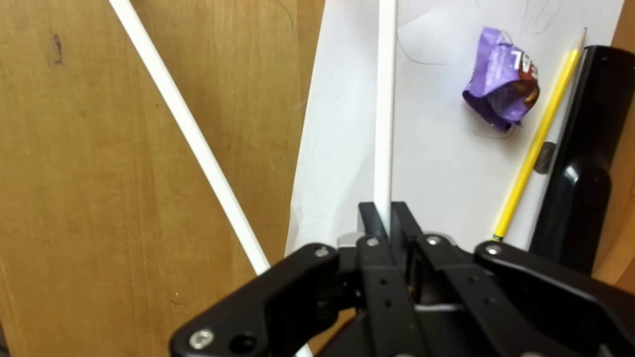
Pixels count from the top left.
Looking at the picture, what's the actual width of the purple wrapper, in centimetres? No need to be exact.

about 4cm

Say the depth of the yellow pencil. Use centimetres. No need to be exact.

about 25cm

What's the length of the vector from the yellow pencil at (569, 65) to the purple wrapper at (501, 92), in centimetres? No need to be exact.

about 7cm

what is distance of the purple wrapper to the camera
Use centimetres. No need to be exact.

about 23cm

